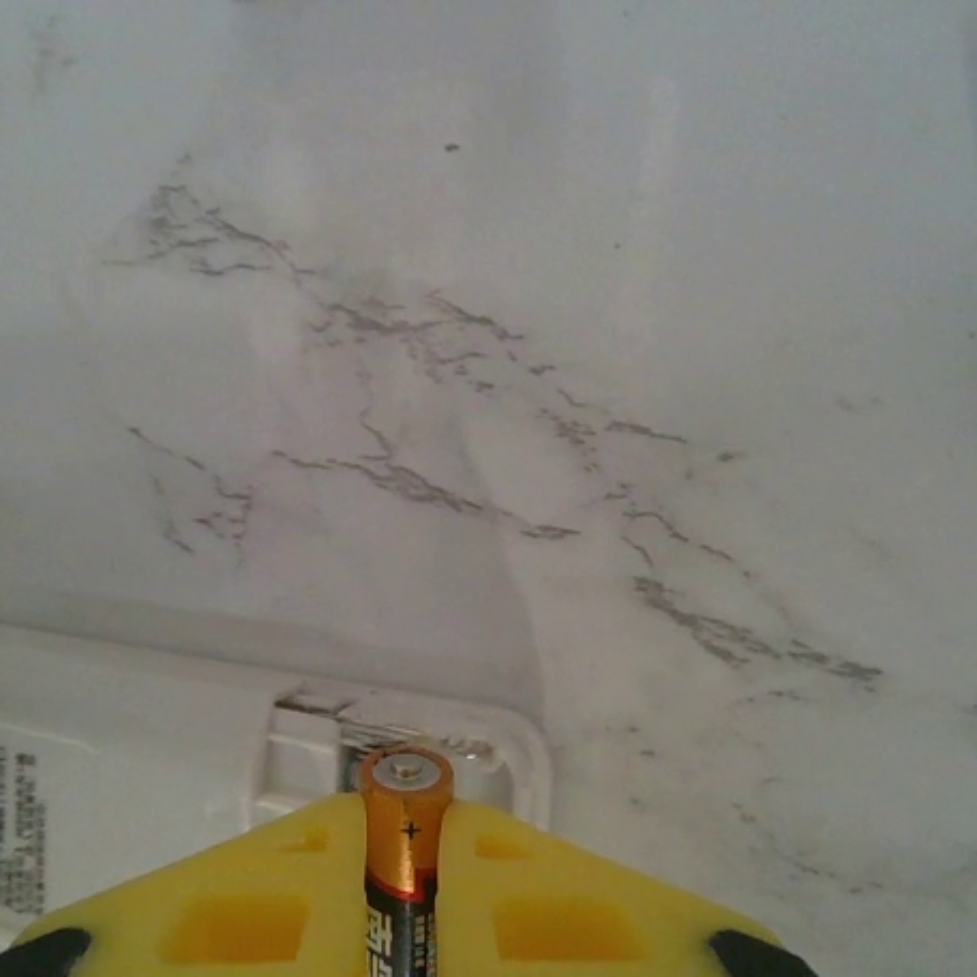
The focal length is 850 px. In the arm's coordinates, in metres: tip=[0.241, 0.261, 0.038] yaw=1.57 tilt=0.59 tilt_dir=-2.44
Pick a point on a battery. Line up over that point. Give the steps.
Battery: pixel (406, 780)
Spot straight below the gripper: (477, 783)
Gap right in the picture ~ 0.002 m
Gap up in the picture ~ 0.009 m
Picture right, in the arm's axes = (cos(yaw), sin(yaw)) = (cos(1.57), sin(1.57)) = (0.001, 1.000)
Picture up, in the arm's axes = (-sin(yaw), cos(yaw)) = (-1.000, 0.001)
Move = gap right * picture right + gap up * picture up = 0.002 * (0.001, 1.000) + 0.009 * (-1.000, 0.001) = (-0.009, 0.002) m
Target = tip + move = (0.241, 0.261) + (-0.009, 0.002) = (0.232, 0.263) m
Distance to move = sqrt((-0.009)**2 + 0.002**2) = 0.009 m
Lined up to begin with (within 0.02 m)? 0.009 < 0.02, so yes
